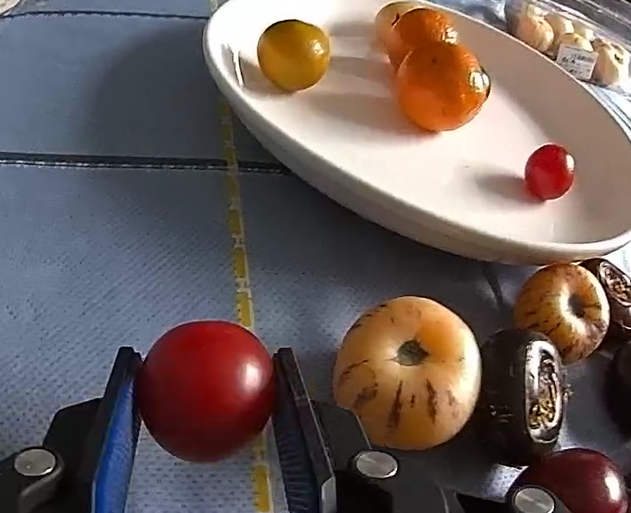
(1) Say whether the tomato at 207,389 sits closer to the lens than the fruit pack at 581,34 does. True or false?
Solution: True.
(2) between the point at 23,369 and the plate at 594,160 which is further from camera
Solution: plate at 594,160
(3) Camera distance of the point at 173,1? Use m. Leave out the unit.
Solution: 0.345
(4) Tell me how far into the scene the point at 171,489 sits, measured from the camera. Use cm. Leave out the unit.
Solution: 13.3
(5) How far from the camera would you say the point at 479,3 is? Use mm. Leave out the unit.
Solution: 505
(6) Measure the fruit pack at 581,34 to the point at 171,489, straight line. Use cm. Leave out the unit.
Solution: 54.3
